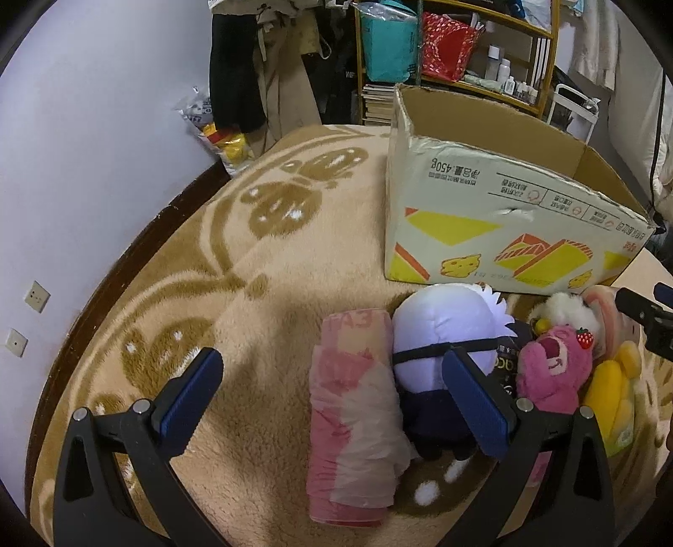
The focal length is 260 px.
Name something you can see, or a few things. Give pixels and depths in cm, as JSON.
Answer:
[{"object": "pink plastic-wrapped roll", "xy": [351, 425], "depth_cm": 12.2}, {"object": "beige floral blanket", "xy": [261, 269], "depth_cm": 21.4}]

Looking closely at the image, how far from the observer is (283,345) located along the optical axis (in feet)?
0.572

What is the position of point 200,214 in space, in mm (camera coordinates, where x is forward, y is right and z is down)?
(291, -166, -76)

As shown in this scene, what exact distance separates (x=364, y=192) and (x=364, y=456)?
0.233 m

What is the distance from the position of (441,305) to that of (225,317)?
15.3 centimetres

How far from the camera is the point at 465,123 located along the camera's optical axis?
0.651 feet

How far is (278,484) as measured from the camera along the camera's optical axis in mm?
119

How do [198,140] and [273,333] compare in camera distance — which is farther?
[198,140]

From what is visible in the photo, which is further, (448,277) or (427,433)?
(448,277)

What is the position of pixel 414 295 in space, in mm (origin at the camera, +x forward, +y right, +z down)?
(151, 49, 13)

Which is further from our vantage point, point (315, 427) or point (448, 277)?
point (448, 277)

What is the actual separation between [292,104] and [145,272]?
84.3cm

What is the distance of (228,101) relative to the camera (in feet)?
2.235

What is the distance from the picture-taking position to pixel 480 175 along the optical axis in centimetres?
10.5

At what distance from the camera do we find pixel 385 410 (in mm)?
123

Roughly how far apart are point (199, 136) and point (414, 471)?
113.7cm

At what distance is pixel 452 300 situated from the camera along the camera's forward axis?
0.434 feet

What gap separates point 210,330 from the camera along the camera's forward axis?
183 millimetres
